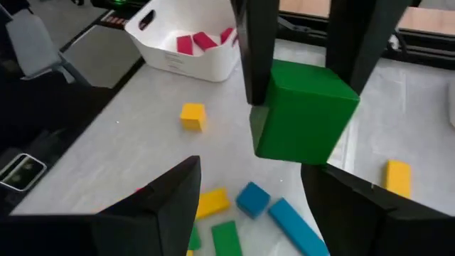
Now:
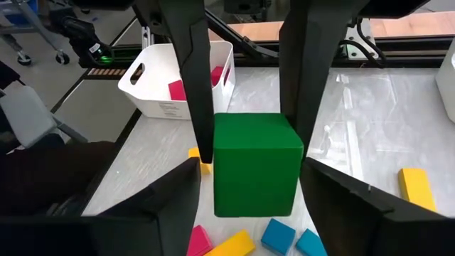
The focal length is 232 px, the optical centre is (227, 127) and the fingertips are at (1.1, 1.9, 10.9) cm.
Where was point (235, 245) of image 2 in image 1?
[211, 200]
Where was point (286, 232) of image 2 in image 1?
[262, 197]
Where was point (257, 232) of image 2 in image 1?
[236, 192]
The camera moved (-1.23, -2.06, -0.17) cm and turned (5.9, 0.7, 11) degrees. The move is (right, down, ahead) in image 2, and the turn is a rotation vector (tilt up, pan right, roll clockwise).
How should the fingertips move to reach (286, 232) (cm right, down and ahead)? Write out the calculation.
In image 1: (262, 197)
Lens distortion: small, but the shift is too small to rely on once the turn is undone
Estimated depth ~ 26.2 cm
Right of the camera ~ 6.8 cm
Down from the camera ~ 12.0 cm
From the fingertips = (right, down, depth) - fingertips = (6.8, 12.0, 26.2) - (1.1, 1.9, 10.9) = (5.7, 10.1, 15.3) cm
Would the fingertips close on that exact spot? no
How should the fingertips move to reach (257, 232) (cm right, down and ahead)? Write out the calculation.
In image 1: (236, 192)
Lens distortion: small
Corrected for the turn = (236, 192) rotated by (-5.9, -0.7, -11) degrees = (248, 216)
Shift in y = 216 - 232 = -16 px
Pixels from centre = 216 - 127 = 89 px
Depth = (focal length * move down - pixels from centre * move ahead) / shift = (232 * (-2.06) - 89 * (-0.17)) / (-16) = (-477.92 - (-15.13)) / (-16) = -462.79 / (-16) = 28.9 cm
Right of the camera = (x - centre x) * depth / focal length = (257 - 227) * 28.9 / 232 = 3.7 cm
Down from the camera = (y - centre y) * depth / focal length = (232 - 127) * 28.9 / 232 = 13.1 cm
From the fingertips = (right, down, depth) - fingertips = (3.7, 13.1, 28.9) - (1.1, 1.9, 10.9) = (2.6, 11.2, 18.0) cm
Would the fingertips close on that exact spot? no
